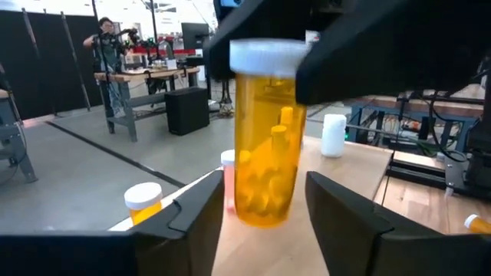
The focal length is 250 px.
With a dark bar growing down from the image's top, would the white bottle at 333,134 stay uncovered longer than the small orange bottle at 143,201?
no
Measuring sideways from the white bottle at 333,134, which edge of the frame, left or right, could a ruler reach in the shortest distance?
right
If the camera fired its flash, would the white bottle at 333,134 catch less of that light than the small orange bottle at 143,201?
yes
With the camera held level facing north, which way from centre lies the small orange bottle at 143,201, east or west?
west
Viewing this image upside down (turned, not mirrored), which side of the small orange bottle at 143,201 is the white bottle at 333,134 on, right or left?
left
